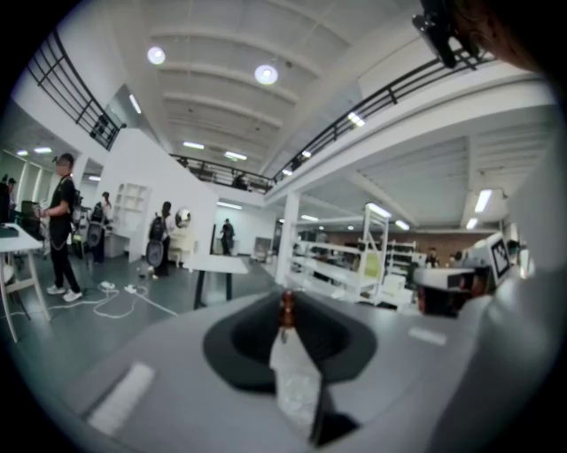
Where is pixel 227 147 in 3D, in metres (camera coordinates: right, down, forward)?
(-3.249, -4.541, 6.580)

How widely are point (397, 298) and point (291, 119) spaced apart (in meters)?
6.145

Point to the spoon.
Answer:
(293, 376)

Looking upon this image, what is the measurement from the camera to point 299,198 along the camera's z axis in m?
3.272

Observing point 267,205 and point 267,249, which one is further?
point 267,249

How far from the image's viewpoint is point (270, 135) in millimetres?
5848

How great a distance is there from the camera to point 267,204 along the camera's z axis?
5.009 meters

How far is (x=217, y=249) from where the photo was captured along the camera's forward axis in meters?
4.965

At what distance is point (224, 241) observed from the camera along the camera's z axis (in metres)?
4.939

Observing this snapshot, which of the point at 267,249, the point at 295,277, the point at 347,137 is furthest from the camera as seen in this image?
the point at 267,249

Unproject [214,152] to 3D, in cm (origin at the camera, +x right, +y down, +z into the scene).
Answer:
(-416.5, -446.6, 685.1)

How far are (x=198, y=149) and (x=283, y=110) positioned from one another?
5.363 m

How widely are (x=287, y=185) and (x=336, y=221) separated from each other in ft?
6.542

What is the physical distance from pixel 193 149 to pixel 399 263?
12.029 metres

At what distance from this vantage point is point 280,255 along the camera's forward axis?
310.5cm

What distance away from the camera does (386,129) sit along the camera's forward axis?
3.803 feet

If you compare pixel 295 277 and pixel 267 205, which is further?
pixel 267 205

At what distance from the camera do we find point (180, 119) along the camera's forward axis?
169.76 inches
